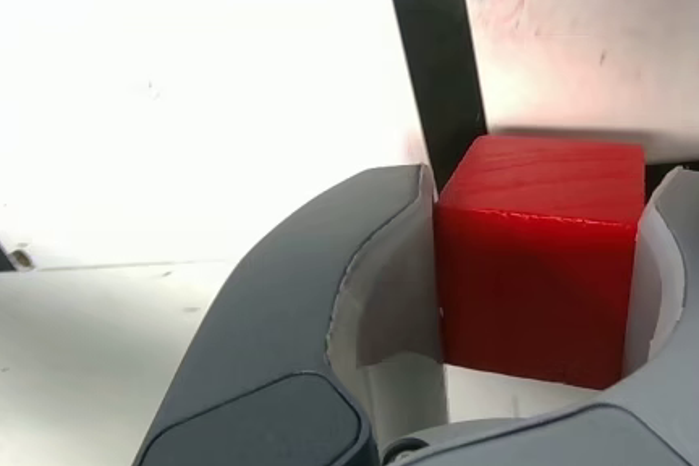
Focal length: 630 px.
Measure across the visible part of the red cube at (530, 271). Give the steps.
Actual span ≈ 5.5 cm
Endpoints: (517, 376), (549, 137)
Span in the image = √((549 - 517)² + (376 - 137)²) = 241 px
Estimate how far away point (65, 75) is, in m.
0.187
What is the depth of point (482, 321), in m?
0.130
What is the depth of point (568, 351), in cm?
12.7
